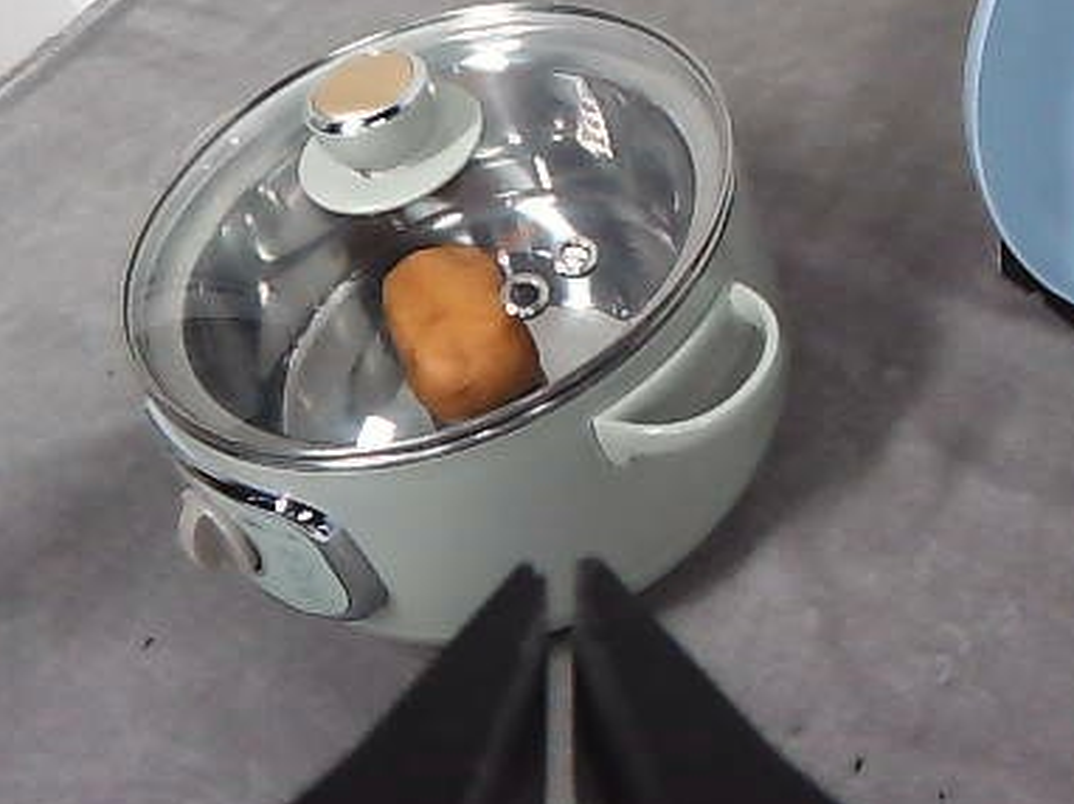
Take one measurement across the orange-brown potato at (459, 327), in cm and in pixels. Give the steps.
True size ≈ 4.5 cm
Endpoints: (399, 358), (502, 306)
Size in pixels = sqrt((502 - 399)^2 + (358 - 306)^2) = 115 px
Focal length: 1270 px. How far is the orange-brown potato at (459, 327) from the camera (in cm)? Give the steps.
Depth = focal length * true size / size in pixels = 1270 * 4.5 / 115 = 49.7 cm
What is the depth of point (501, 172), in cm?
56.8
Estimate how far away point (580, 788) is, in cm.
10.8
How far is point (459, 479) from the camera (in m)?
0.402
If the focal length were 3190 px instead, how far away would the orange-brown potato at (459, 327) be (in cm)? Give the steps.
Depth = focal length * true size / size in pixels = 3190 * 4.5 / 115 = 124.8 cm
